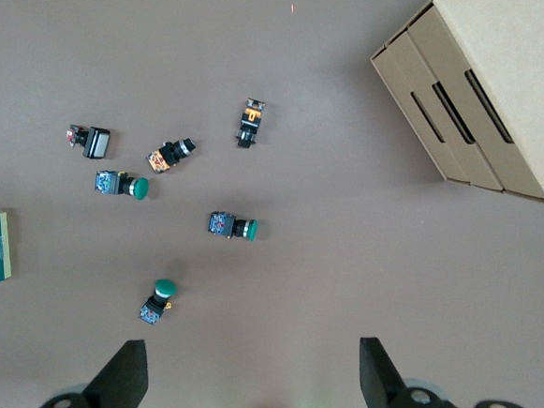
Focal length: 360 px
measured depth of point [471, 355]	0.670 m.
3D dist point [77, 239] to point [39, 323]	0.185 m.
point [77, 239] depth (from camera)	0.647 m.
measured depth of point [67, 9]	0.584 m.
